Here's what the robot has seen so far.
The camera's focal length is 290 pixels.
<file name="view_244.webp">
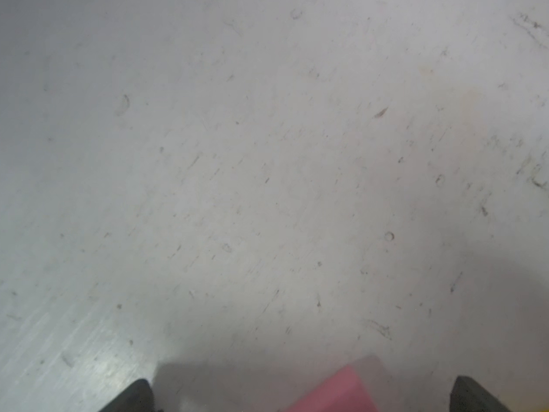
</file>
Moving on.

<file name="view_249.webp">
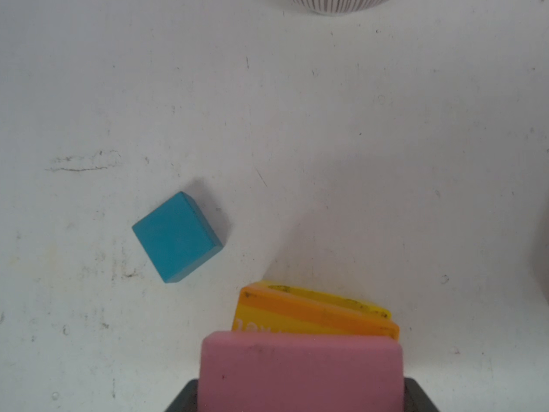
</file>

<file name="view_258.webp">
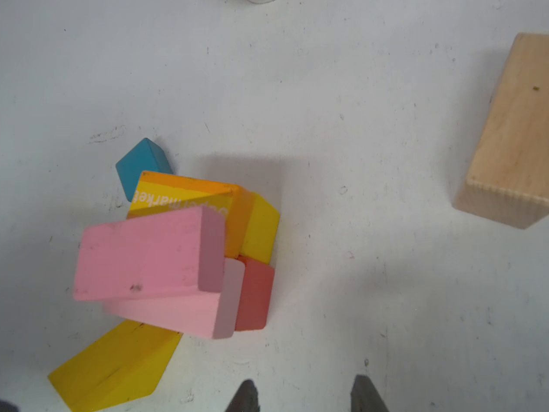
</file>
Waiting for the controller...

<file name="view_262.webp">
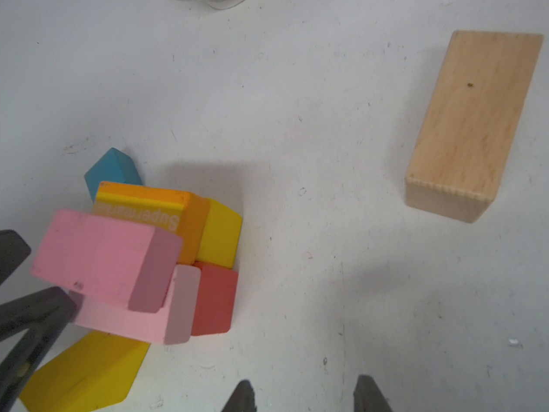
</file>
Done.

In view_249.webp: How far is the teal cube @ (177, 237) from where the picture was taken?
0.136 m.
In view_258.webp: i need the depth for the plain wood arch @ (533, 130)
0.097 m.
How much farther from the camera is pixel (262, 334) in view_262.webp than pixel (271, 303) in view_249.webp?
0.037 m.
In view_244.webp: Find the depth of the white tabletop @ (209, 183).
0.109 m.
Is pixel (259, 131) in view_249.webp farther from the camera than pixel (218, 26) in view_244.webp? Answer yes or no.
Yes.
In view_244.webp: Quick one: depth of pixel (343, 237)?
0.104 m.
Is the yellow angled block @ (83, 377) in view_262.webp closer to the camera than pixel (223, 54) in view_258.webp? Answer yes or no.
Yes.
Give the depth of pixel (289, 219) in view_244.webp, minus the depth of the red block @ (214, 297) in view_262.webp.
-0.031 m.
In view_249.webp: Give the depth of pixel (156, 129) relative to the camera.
0.164 m.
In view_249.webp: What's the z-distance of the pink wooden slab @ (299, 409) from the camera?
0.079 m.
